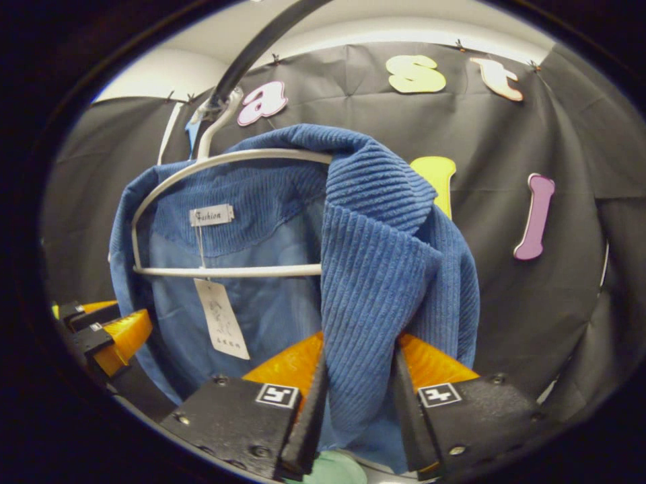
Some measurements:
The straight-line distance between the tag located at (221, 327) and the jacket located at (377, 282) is 16.8 centimeters.
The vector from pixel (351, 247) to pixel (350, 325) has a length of 4.3 centimeters.
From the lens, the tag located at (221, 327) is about 17.7 centimeters away.
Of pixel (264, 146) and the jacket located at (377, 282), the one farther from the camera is pixel (264, 146).
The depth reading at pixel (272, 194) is 14.7 centimeters.
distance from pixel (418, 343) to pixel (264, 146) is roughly 16.7 centimeters
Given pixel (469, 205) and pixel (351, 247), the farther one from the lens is pixel (469, 205).
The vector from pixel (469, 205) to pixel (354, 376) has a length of 55.0 centimeters.
